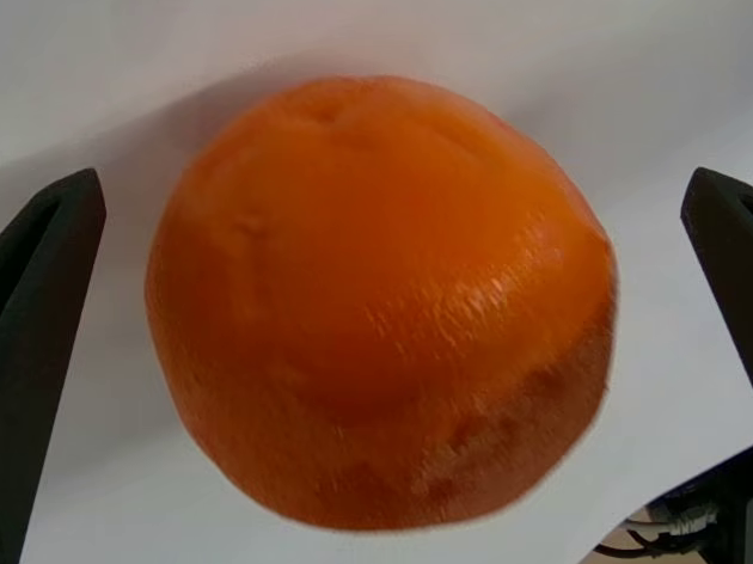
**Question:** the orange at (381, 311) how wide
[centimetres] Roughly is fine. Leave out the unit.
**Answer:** 7

